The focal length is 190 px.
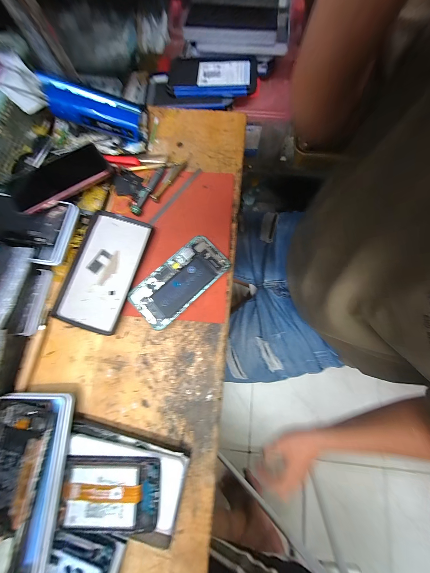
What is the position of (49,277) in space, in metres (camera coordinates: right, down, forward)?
(-0.255, -0.014, 0.297)

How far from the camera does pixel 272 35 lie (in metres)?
0.348

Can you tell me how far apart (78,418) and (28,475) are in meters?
0.060

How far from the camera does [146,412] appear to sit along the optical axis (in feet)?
0.869

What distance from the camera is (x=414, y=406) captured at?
1.058 ft

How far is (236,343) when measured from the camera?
18.84 inches

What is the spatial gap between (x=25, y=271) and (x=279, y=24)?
2.155 ft

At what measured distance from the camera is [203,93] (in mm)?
370

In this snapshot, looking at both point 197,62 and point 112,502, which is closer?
point 112,502

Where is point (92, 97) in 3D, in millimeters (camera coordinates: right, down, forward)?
(-200, -308, 314)

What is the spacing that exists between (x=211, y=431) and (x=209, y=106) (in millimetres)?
553

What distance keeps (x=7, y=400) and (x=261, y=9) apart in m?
0.775

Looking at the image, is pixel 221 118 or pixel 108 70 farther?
pixel 108 70

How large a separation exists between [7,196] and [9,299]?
17.9 centimetres

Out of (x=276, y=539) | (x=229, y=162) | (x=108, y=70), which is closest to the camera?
(x=229, y=162)

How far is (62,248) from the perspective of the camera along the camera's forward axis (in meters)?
0.289

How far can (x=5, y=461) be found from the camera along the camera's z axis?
8.62 inches

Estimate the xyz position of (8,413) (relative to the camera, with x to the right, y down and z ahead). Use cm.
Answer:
(-25.5, 15.6, 23.8)

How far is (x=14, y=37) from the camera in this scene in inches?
12.02

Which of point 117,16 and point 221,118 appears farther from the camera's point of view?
point 117,16

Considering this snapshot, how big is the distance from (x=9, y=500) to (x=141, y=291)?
262 mm

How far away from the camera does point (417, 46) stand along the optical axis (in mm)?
170

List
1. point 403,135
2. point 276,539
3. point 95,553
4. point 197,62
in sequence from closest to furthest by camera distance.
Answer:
point 403,135 < point 95,553 < point 197,62 < point 276,539
